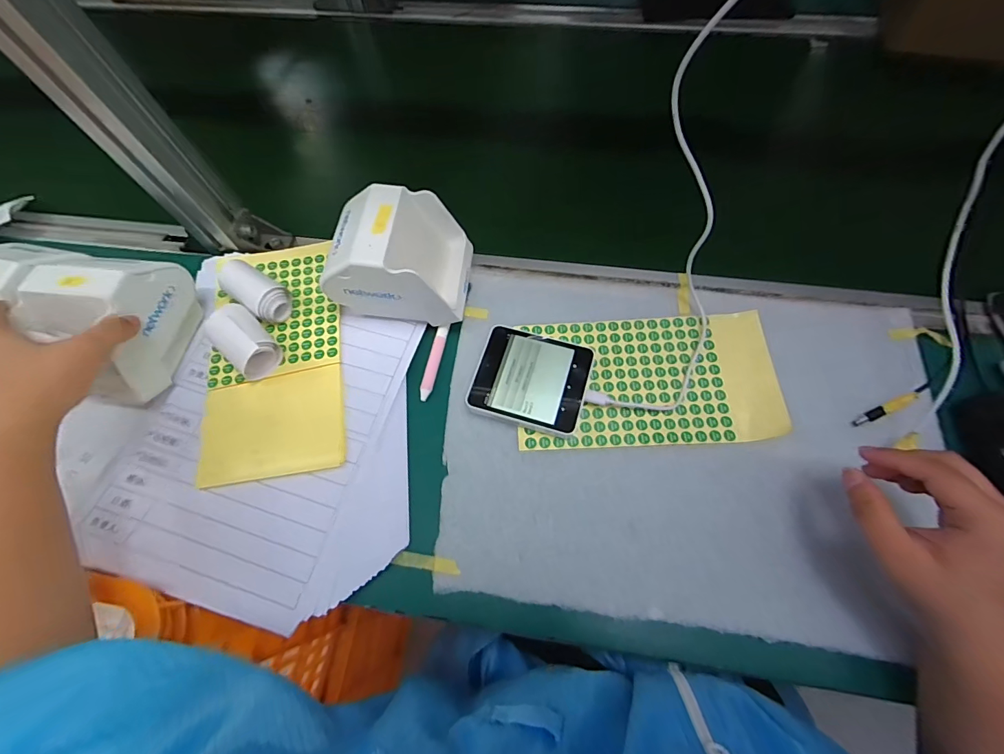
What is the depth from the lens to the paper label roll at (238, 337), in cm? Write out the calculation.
Opposite edges: (213, 311), (273, 372)
Actual span across the view ≈ 7.8 cm
Span in the image = √((273 − 213)² + (372 − 311)²) = 86 px
Focal length ≈ 430 px
Depth = focal length × actual span / span in the image = 430 × 7.8 / 86 = 39.0 cm
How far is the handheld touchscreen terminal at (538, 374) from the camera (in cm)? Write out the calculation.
Opposite edges: (478, 365), (584, 395)
Actual span across the view ≈ 9.8 cm
Span in the image = √((584 − 478)² + (395 − 365)²) = 110 px
Depth = focal length × actual span / span in the image = 430 × 9.8 / 110 = 38.3 cm
